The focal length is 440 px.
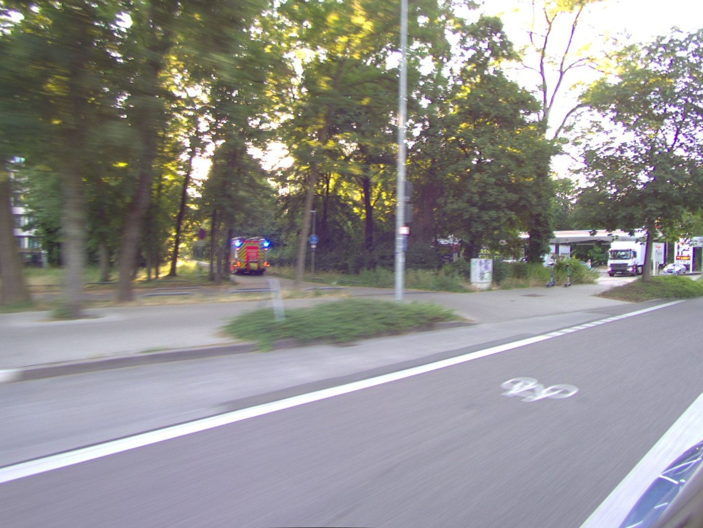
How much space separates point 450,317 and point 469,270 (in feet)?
37.0

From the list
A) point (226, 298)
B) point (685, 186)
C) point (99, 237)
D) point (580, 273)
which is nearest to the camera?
point (226, 298)

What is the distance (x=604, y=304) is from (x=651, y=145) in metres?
6.70

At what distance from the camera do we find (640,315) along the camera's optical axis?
12.7m

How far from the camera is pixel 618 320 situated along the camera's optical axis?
11944mm

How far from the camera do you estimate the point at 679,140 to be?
2043 cm

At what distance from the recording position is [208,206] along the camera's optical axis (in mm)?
21064

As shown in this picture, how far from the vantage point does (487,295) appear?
1771cm

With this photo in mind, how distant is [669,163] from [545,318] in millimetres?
9584

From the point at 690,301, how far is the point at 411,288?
1046 cm

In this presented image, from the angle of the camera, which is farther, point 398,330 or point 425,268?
point 425,268

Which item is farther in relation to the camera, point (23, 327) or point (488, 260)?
point (488, 260)

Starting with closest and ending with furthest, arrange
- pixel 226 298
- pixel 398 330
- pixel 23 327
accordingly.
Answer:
pixel 23 327, pixel 398 330, pixel 226 298

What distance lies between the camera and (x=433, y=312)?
35.1ft

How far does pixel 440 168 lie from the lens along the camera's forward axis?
72.8 ft

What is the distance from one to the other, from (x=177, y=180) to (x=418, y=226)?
18668mm

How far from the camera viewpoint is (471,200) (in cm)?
2098

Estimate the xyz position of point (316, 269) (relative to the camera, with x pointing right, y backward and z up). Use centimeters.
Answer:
(-293, -3552, -38)

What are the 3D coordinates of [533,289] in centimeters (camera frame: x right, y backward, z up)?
(825, -2047, -112)

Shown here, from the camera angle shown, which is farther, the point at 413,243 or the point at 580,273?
the point at 580,273

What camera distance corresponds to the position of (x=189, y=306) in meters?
11.1

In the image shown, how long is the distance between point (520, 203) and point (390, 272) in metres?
7.19

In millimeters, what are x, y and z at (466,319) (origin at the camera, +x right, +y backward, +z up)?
(2913, -11337, -1351)
